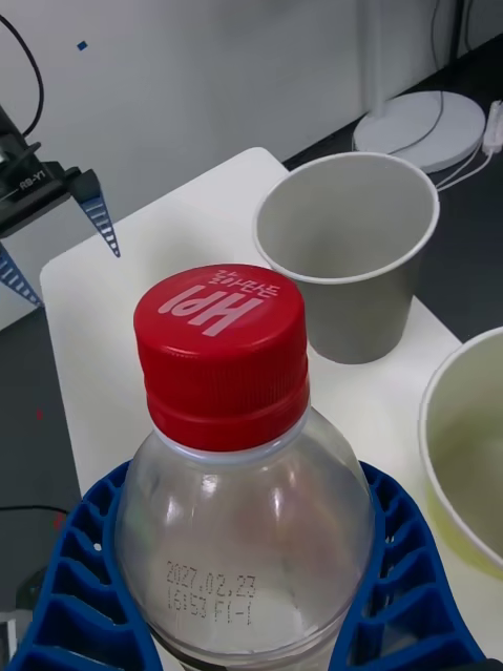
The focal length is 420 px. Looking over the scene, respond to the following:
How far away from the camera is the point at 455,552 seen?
0.462 metres

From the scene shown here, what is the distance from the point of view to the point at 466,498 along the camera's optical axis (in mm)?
462

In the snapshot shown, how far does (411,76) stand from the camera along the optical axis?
215.6 centimetres

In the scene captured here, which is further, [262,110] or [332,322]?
[262,110]

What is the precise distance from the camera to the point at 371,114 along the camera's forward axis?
7.013 feet

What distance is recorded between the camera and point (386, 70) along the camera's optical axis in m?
2.067

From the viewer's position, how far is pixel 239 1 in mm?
1535

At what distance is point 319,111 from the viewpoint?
2.043 m

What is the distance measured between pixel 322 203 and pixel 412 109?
1.902 metres

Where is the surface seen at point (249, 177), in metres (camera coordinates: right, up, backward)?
(-0.005, 0.356, -0.934)

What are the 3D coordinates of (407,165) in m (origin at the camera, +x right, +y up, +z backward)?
(0.184, 0.201, -0.487)

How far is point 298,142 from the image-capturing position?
2105mm

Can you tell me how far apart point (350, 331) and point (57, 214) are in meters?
1.635

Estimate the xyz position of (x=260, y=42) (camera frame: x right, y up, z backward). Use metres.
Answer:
(0.039, 1.193, -1.671)

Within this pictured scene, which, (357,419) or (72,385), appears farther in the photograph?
(72,385)

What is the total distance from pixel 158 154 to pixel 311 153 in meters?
0.838

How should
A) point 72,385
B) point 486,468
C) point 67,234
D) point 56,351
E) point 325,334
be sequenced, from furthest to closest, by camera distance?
1. point 67,234
2. point 56,351
3. point 72,385
4. point 325,334
5. point 486,468

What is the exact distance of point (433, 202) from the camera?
0.448m

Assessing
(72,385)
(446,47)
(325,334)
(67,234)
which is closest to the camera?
(325,334)

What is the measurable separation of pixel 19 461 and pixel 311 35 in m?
2.144

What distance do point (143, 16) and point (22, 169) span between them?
4.443 feet

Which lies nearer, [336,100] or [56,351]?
[56,351]

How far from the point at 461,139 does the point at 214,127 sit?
110.1 cm
